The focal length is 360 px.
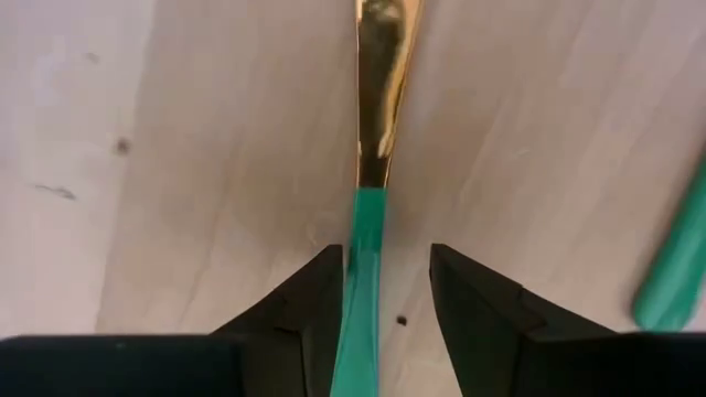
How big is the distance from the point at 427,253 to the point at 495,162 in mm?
35

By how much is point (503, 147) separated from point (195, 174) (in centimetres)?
9.0

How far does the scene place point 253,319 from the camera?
63 mm

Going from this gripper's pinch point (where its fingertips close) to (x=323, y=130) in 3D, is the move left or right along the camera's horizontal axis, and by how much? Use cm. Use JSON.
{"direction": "left", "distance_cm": 1.9}

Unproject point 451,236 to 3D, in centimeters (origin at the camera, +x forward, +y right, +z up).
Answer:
(11.5, 3.1, -1.1)

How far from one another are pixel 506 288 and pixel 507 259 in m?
0.050

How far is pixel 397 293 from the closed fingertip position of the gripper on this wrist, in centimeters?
1.7

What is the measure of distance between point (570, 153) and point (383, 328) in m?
0.083

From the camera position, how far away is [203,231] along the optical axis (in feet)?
0.348

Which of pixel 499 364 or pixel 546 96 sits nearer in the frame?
pixel 499 364

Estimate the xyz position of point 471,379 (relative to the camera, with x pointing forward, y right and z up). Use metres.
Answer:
(0.082, 0.027, -0.041)

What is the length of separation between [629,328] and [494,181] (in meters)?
0.087

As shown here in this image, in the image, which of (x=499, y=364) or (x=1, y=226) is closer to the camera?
(x=499, y=364)

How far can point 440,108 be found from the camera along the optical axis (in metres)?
0.101

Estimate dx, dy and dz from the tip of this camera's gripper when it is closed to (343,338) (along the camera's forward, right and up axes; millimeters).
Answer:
(11, -14, -27)

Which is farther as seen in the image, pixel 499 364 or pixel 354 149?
pixel 354 149

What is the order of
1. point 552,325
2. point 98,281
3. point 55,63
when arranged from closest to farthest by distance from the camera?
point 552,325, point 55,63, point 98,281

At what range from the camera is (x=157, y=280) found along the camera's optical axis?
11.0 cm

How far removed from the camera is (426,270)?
0.389 ft

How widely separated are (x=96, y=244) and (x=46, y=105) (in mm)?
40

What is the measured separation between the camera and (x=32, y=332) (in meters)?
0.112

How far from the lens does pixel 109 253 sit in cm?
10.5

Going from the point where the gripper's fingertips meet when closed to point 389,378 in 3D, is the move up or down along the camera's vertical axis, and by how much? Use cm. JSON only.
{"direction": "down", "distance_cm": 4.7}

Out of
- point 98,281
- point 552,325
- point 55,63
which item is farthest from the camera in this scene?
point 98,281

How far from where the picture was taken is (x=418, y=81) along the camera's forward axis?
0.098 m

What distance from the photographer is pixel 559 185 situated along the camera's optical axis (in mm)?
113

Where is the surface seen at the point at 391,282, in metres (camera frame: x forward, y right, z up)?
(0.119, 0.012, -0.027)
